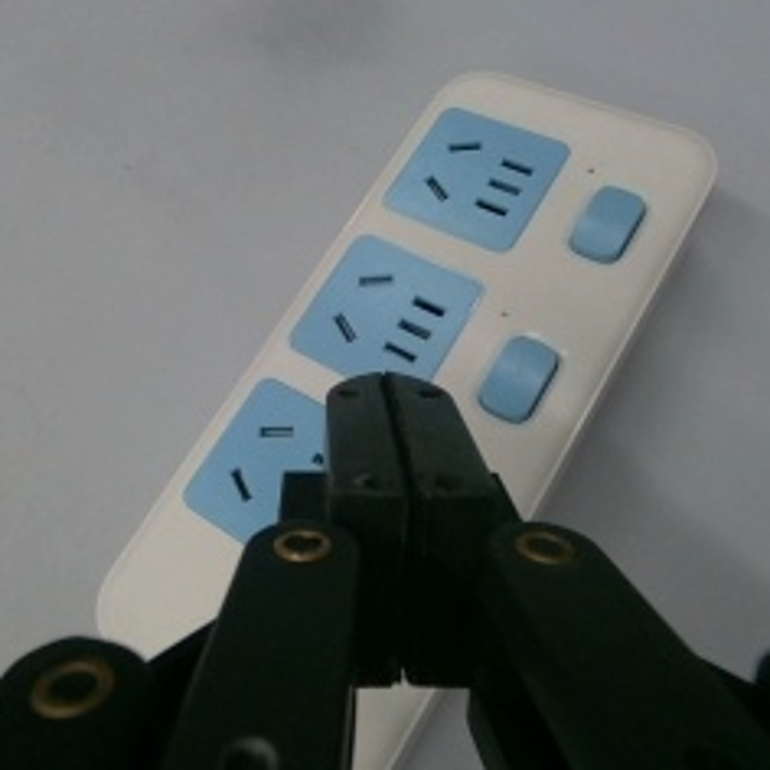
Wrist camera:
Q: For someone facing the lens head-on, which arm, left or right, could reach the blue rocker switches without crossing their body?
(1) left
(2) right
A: (1)
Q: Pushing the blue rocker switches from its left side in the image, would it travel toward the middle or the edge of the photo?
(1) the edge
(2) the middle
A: (1)
